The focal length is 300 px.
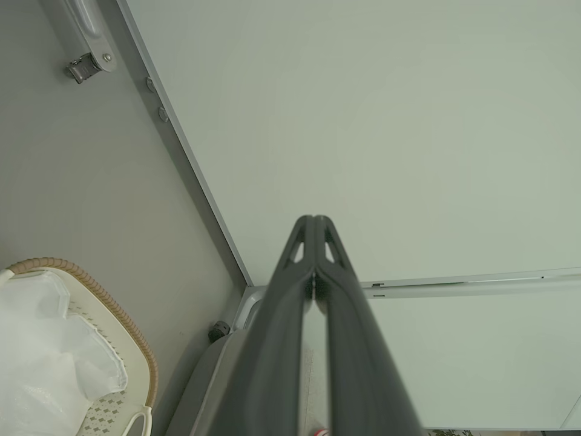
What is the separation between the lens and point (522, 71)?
490 millimetres

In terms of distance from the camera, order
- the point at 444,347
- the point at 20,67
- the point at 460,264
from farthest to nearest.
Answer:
the point at 444,347
the point at 460,264
the point at 20,67

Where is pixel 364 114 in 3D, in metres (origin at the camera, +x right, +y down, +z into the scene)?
(0.155, -0.215, 0.603)

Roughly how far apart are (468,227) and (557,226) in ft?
0.662

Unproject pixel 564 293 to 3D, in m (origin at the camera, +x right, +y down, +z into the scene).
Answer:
(0.761, 0.212, 0.765)

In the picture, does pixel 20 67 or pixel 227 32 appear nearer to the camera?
pixel 20 67

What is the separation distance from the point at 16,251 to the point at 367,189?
65.7cm

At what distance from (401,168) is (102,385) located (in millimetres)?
682

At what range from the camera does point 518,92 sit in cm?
51.2

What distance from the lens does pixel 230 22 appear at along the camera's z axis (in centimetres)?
54.8

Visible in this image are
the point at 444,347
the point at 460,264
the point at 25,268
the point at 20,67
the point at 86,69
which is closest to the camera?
the point at 25,268

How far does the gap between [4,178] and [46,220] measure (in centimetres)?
8.3

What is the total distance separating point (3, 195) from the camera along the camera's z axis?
423 mm

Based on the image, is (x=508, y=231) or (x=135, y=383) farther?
(x=508, y=231)

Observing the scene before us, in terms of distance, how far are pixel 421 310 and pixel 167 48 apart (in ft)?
3.201

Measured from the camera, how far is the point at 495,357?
97.8 cm

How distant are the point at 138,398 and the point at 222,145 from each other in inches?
20.28

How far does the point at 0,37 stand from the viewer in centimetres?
42.4

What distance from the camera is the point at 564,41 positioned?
0.449 m

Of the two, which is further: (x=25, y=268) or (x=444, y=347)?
(x=444, y=347)

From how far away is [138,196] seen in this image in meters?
0.663

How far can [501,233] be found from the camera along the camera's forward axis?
71.0 cm

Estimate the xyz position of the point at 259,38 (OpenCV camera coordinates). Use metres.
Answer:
(-0.057, -0.344, 0.555)
